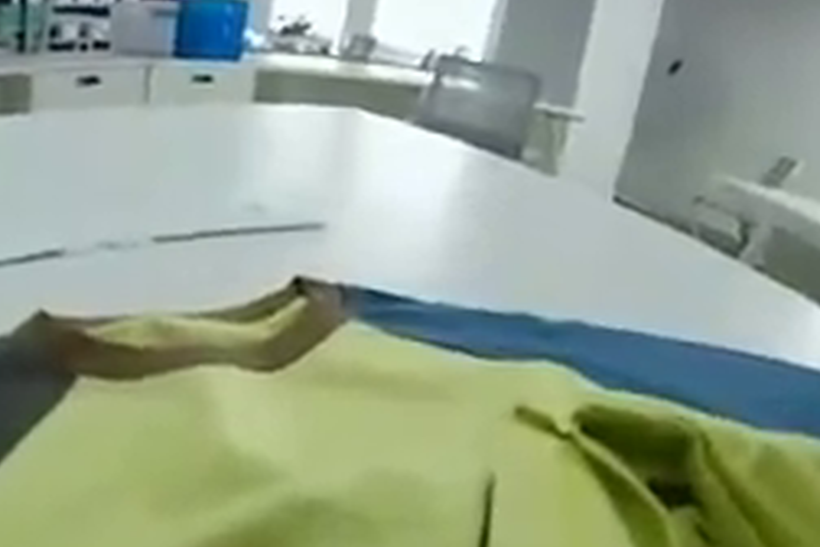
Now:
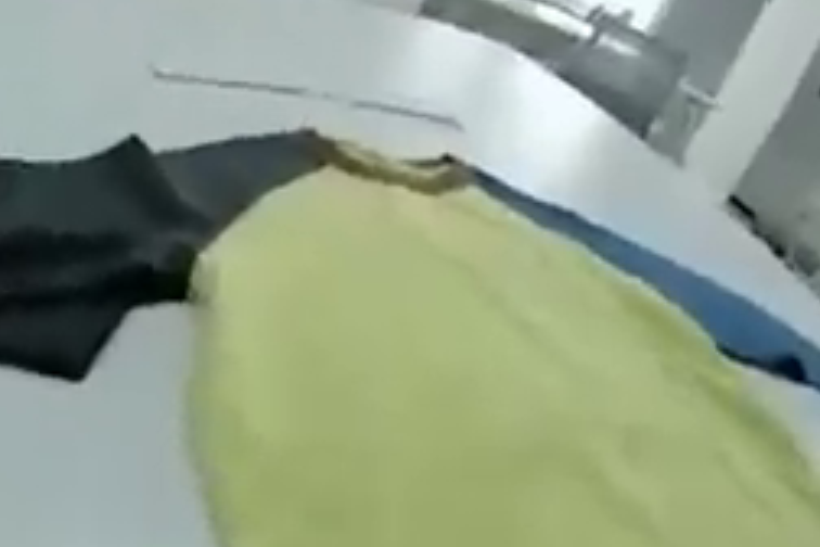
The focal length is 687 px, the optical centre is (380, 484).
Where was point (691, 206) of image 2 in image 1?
[644, 239]
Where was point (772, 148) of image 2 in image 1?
[639, 139]
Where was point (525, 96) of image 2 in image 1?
[387, 161]
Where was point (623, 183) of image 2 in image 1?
[558, 237]
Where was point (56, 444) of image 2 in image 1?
out of view
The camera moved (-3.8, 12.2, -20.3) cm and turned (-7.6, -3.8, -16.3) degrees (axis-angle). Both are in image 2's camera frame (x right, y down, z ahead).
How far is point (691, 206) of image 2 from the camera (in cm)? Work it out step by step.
In image 1: (644, 239)
Lens distortion: too large to triangulate
Estimated depth ≈ 70.3 cm
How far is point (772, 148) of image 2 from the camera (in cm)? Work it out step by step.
In image 1: (639, 139)
Lens distortion: too large to triangulate
Estimated depth ≈ 391.7 cm
